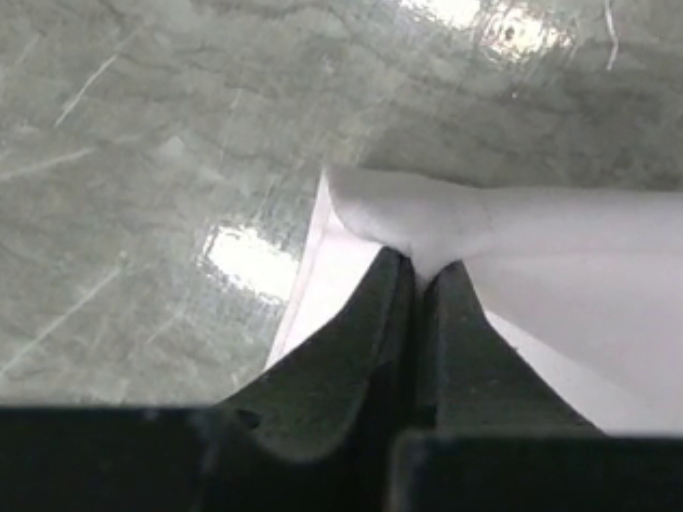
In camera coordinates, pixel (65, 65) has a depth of 28 centimetres.
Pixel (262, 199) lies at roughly 28 centimetres from the camera.
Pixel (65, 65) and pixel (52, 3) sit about 2 centimetres from each other.
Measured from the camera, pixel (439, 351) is 10 centimetres away.
